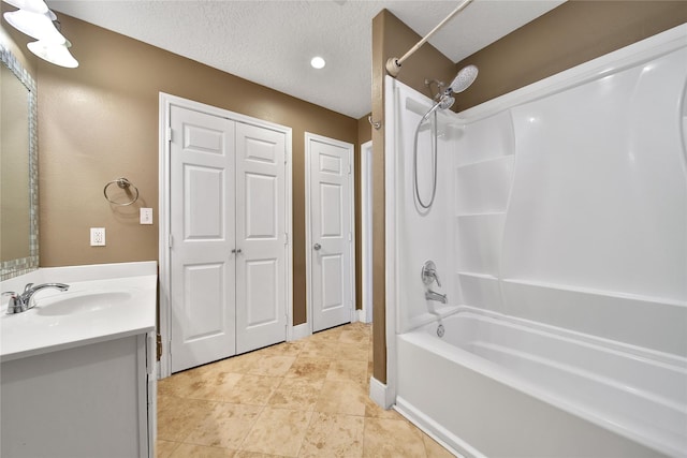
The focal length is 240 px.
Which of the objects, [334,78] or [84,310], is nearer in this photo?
[84,310]

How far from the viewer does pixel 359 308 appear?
2.85 meters

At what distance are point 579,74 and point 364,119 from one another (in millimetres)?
1860

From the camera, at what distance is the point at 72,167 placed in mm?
1467

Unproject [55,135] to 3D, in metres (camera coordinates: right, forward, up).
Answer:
(-1.74, 1.43, 0.56)

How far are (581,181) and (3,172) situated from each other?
298cm

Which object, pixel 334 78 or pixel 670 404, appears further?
pixel 334 78

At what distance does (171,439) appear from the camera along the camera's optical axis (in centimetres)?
123

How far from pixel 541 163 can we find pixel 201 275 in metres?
2.54

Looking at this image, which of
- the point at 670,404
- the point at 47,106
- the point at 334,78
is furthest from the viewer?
the point at 334,78

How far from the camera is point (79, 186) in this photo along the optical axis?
148 centimetres

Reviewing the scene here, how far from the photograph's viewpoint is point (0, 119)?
3.57 feet

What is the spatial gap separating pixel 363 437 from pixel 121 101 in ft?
8.40

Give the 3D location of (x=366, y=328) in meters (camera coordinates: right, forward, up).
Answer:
(0.26, 2.64, -1.11)

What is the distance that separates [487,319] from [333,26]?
229 cm

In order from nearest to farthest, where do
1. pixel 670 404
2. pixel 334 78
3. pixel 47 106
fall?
pixel 670 404
pixel 47 106
pixel 334 78

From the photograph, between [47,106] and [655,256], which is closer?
[655,256]

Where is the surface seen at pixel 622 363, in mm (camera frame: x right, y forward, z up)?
(1427, 1215, -687)

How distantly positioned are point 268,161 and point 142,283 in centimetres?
135

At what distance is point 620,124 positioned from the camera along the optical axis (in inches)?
49.8

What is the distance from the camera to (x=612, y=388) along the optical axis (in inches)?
47.8

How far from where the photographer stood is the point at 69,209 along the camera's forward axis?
4.78 feet

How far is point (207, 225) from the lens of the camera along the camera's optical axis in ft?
6.26
